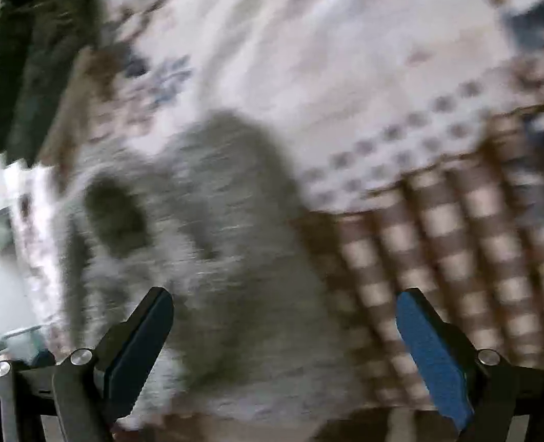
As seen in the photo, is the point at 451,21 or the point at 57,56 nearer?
the point at 451,21

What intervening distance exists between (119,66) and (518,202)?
48.5 centimetres

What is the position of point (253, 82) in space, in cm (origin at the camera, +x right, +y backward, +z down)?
(-1.6, -24.7, -11.7)

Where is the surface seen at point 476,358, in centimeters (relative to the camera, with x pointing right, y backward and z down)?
(5.5, -6.6, 3.8)

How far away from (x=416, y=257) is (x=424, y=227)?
0.022 meters

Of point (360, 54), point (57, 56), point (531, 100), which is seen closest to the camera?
point (531, 100)

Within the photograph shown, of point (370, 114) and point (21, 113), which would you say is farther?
point (21, 113)

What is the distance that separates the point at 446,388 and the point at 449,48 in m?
0.187

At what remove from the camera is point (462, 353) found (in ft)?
0.226

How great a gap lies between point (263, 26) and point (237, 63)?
0.042 meters

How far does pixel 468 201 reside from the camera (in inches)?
6.75

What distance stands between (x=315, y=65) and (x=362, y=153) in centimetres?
7.5

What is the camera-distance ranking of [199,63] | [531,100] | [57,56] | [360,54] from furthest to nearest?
[57,56] → [199,63] → [360,54] → [531,100]

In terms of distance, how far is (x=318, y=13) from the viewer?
19.8 centimetres

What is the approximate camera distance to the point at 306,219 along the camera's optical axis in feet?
0.795

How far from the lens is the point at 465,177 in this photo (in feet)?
0.556

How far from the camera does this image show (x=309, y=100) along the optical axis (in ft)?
0.726

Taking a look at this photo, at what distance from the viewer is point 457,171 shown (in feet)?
0.562

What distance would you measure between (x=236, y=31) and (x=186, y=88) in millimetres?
83

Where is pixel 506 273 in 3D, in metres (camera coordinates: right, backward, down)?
(0.155, -0.164, 0.037)

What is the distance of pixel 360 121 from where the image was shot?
0.202 metres

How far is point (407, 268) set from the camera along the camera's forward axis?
0.204 metres
